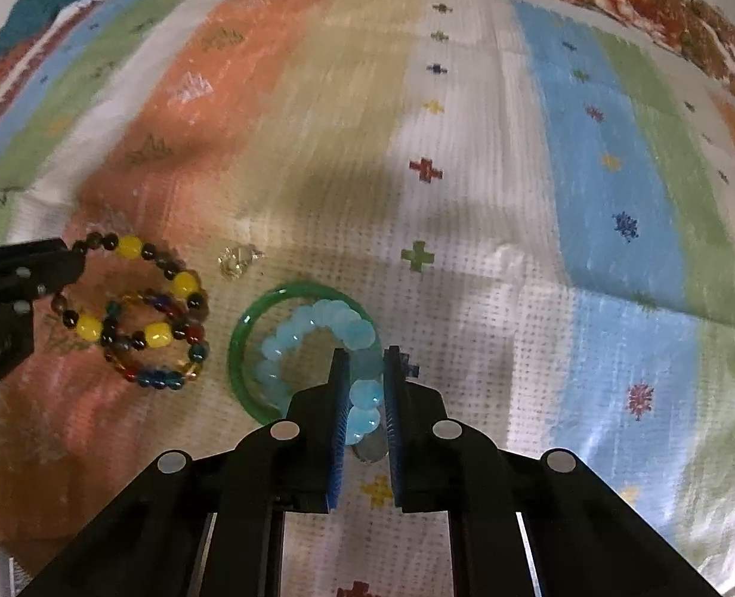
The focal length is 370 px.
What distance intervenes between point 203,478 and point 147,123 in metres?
0.26

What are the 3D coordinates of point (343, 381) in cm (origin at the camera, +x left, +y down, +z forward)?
(0.7, 2.4, 10.5)

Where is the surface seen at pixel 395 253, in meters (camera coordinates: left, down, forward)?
(-0.014, -0.023, 0.182)

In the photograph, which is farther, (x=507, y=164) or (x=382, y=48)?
(x=382, y=48)

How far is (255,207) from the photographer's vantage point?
191 mm

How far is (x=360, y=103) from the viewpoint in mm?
222

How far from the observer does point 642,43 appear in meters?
0.31

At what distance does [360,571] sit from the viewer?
0.436ft

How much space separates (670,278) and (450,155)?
173 mm

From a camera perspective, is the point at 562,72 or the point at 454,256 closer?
the point at 454,256

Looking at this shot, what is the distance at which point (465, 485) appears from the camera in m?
0.06

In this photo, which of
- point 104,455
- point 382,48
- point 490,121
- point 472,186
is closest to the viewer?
point 104,455

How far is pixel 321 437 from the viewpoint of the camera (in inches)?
3.14

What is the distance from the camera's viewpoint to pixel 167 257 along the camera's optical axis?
0.598ft

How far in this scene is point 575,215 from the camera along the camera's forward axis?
0.20 meters

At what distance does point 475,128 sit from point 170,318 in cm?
21.8

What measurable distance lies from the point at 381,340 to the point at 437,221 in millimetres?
69

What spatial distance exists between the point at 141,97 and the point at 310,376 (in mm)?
262

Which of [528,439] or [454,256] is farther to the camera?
[454,256]

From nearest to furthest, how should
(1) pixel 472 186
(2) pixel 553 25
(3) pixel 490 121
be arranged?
(1) pixel 472 186, (3) pixel 490 121, (2) pixel 553 25

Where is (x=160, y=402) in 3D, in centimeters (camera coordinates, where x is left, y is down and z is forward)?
(10.3, 5.4, 15.7)

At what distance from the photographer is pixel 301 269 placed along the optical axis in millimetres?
182

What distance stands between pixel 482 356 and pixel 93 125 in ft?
1.09
